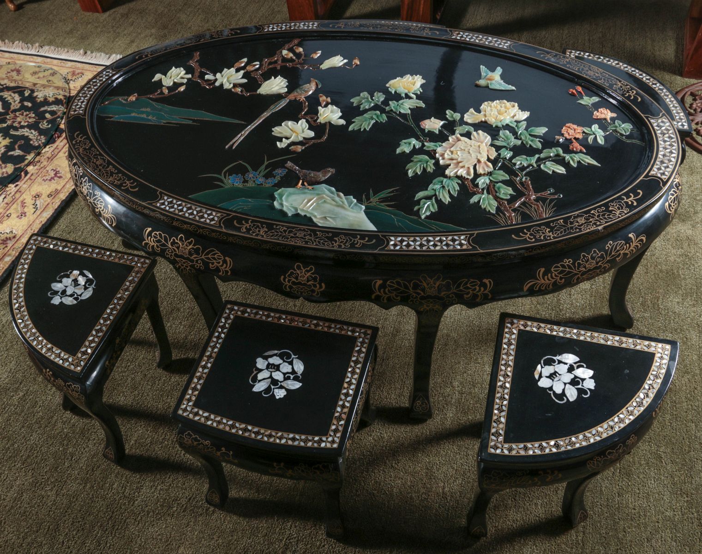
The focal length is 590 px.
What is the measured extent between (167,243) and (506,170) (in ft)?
2.66

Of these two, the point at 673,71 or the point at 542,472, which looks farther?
the point at 673,71

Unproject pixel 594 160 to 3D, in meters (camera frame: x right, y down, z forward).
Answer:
(0.58, -0.28, 1.41)

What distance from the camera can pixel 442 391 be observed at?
5.75 feet

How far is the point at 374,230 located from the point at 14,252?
156cm

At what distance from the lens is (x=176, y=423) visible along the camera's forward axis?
170 cm

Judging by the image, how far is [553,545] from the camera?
144 centimetres

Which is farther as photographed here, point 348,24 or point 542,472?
point 348,24

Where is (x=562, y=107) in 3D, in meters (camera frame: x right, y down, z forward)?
(0.56, -0.45, 1.56)

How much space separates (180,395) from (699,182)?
210cm

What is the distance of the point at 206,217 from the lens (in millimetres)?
1318

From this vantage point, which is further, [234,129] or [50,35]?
[50,35]

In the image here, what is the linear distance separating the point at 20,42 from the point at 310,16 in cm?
157

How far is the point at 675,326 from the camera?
6.15ft

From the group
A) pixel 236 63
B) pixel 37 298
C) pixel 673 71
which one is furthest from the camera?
pixel 673 71

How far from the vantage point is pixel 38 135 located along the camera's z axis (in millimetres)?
2629

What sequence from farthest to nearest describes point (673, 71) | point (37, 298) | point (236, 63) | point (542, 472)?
point (673, 71) > point (236, 63) > point (37, 298) > point (542, 472)

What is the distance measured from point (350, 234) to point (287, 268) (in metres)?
0.16

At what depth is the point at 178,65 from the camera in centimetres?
179

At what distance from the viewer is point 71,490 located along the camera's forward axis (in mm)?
1568

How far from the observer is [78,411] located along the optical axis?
172cm

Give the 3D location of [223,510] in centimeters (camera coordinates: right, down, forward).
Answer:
(-33, 60, 152)

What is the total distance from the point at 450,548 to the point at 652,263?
1.24 meters
